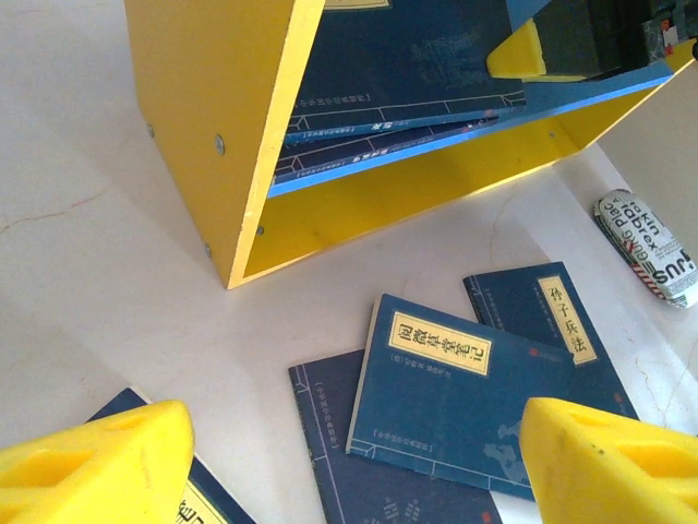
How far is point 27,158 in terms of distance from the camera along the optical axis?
0.338m

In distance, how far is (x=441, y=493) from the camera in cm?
32.4

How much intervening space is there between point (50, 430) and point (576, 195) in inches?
23.08

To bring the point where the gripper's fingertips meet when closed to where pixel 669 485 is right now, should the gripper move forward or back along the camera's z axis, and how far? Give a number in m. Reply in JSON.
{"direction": "back", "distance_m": 0.035}

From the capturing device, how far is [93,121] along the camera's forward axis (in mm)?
370

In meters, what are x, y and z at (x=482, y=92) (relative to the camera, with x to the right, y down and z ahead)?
(0.090, -0.114, 0.289)

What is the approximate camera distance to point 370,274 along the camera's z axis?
1.299 ft

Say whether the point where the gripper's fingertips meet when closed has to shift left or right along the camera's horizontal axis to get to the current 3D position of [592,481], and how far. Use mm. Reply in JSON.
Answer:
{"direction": "right", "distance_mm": 37}

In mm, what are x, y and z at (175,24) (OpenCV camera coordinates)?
(-96, -130, 233)

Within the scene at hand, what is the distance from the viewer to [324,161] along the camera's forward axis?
24.2 centimetres

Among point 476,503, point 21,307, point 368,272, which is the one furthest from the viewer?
point 368,272

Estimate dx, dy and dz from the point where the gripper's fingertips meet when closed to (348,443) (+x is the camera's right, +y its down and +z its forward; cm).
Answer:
(-0.2, 9.8, 21.7)

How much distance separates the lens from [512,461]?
0.343 meters

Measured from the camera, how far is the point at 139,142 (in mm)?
376

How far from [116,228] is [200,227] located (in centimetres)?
6.5

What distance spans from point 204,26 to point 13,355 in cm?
24.3

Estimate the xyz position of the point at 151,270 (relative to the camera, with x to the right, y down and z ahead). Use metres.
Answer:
(-0.154, 0.007, 0.332)

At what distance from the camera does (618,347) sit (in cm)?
45.8

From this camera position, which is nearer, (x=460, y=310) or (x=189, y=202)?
(x=189, y=202)

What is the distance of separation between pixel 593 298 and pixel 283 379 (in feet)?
1.185

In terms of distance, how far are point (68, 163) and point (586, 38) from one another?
1.279 feet

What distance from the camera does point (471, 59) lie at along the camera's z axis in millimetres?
291

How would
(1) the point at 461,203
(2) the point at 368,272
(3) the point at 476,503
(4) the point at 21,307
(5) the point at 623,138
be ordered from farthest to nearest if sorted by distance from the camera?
(5) the point at 623,138
(1) the point at 461,203
(2) the point at 368,272
(3) the point at 476,503
(4) the point at 21,307

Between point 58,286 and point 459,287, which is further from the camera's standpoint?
point 459,287

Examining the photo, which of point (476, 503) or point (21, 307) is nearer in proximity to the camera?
point (21, 307)

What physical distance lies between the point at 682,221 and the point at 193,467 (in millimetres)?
702

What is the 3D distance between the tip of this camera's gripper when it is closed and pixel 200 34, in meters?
0.199
